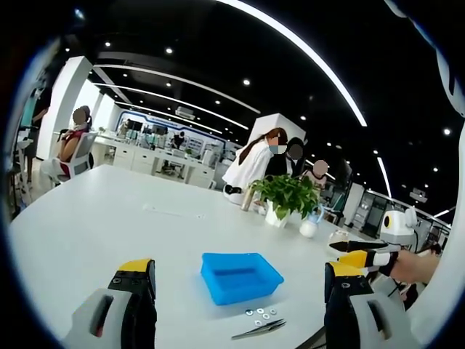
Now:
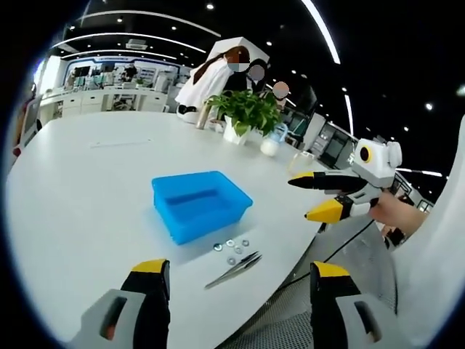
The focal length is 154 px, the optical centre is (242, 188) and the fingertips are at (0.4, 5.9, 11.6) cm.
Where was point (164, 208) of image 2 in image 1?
[210, 277]
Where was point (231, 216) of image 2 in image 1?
[264, 290]
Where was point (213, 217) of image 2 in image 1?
[249, 289]
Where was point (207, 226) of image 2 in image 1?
[243, 295]
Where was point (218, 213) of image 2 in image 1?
[253, 287]
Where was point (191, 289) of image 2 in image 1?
[220, 337]
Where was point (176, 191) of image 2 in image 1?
[222, 266]
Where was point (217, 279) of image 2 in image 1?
[243, 334]
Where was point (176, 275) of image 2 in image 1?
[210, 326]
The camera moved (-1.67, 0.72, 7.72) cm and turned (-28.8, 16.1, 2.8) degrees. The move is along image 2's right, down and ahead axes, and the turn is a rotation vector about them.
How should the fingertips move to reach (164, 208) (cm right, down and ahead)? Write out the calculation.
Match in image 1: (210, 277)
Lens distortion: too large to triangulate
Depth by eye ~ 21.6 cm
Right of the camera ~ -12.1 cm
Down from the camera ~ 3.0 cm
Offset = (right, down, depth) - fingertips = (-12.1, 3.0, 21.6) - (0.4, 5.9, 11.6) = (-12.5, -2.9, 10.0) cm
Would the fingertips close on that exact spot? no
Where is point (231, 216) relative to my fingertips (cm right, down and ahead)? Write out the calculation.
Match in image 1: (264, 290)
Lens distortion: too large to triangulate
Depth by eye ~ 28.4 cm
Right of the camera = (x - centre x) * depth / focal length = (231 - 242) * 28.4 / 154 = -2.0 cm
Down from the camera = (y - centre y) * depth / focal length = (216 - 188) * 28.4 / 154 = 5.2 cm
Offset = (right, down, depth) - fingertips = (-2.0, 5.2, 28.4) - (0.4, 5.9, 11.6) = (-2.4, -0.7, 16.8) cm
Would the fingertips close on that exact spot? no
